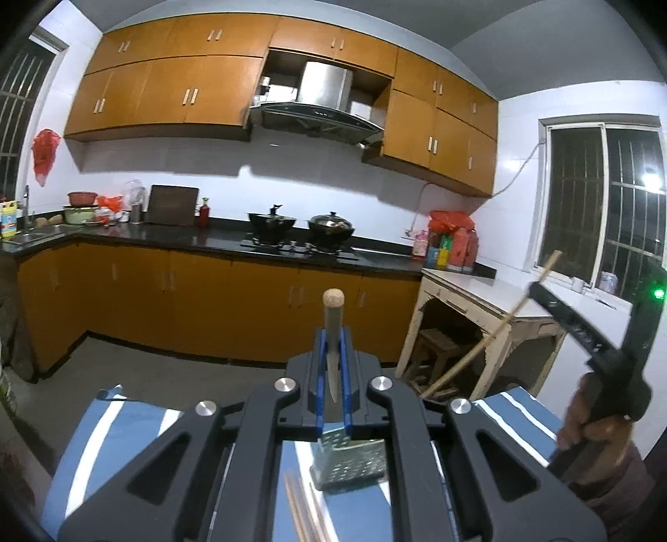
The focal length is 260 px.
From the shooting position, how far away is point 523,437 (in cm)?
42.1

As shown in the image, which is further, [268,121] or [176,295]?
[268,121]

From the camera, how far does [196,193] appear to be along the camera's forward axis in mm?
1614

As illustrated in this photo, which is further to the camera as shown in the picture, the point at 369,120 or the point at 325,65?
the point at 369,120

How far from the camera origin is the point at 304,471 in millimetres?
342

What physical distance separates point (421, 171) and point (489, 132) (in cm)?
82.3

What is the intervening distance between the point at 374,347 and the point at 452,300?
0.662 meters

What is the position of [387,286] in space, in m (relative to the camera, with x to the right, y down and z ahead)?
(0.338, 0.090, 1.558)

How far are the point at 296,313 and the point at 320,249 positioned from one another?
430 mm

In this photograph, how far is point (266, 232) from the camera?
1516mm

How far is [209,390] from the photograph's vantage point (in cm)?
120.4

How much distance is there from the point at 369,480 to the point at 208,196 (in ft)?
6.204

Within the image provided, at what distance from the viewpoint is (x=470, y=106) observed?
1575 millimetres

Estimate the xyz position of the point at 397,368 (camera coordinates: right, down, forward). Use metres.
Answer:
(0.461, 0.689, 1.693)

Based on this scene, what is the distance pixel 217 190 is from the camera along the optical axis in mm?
1676

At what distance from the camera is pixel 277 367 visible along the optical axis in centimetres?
157.5
